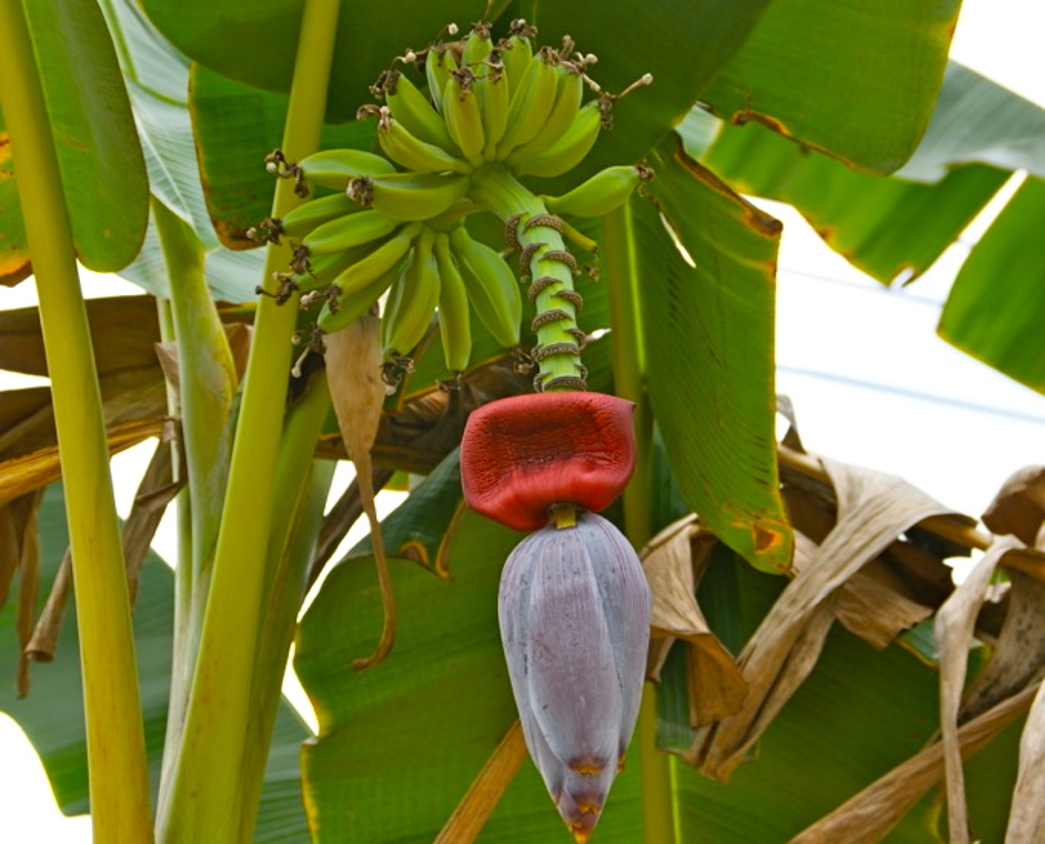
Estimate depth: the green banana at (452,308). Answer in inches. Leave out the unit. 63.7
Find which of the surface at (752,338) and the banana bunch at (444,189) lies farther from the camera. surface at (752,338)
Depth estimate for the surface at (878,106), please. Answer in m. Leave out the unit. 1.811
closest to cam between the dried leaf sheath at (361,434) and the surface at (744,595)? dried leaf sheath at (361,434)
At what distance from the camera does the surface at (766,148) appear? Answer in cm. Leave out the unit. 233.1
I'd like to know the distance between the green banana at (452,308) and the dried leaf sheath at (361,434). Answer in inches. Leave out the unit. 5.0
